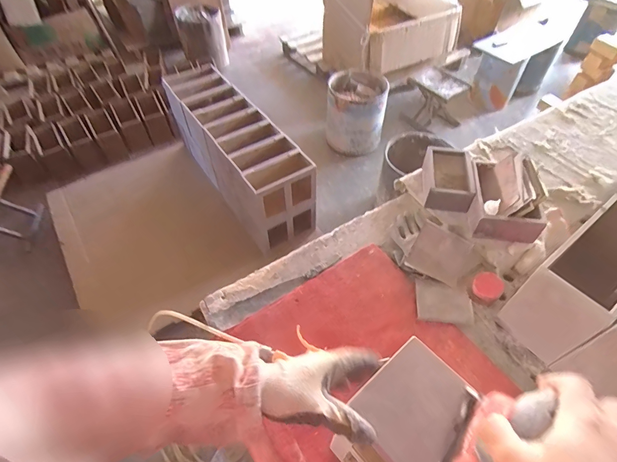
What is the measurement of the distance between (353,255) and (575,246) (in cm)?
46.7

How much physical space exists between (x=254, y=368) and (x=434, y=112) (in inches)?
90.57

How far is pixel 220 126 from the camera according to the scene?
5.450ft

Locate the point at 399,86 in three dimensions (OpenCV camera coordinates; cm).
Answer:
(65.2, -103.3, 257.5)

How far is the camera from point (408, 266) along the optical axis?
2.676 feet

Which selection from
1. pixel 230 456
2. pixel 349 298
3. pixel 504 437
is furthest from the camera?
pixel 230 456

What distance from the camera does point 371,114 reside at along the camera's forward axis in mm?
2089

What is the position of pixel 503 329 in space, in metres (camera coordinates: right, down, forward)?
(0.403, 0.204, 0.745)

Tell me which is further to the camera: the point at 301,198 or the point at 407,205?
the point at 301,198

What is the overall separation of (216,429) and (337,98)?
1.85 meters

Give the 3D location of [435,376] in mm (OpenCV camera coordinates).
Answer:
(146, 166, 412)

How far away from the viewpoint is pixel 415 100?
2.65 metres

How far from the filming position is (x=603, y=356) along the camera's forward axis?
57.5 centimetres

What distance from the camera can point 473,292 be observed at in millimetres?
788

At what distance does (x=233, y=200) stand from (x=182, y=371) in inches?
59.42

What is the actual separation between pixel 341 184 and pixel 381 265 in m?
1.29

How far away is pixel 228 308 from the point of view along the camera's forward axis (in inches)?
30.43

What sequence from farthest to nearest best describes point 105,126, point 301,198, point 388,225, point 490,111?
1. point 490,111
2. point 105,126
3. point 301,198
4. point 388,225

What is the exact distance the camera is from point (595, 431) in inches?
9.32

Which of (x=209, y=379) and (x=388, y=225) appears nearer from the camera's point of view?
(x=209, y=379)

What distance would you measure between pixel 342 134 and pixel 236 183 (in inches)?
33.80

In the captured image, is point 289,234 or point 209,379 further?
point 289,234

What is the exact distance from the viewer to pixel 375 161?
7.110 feet
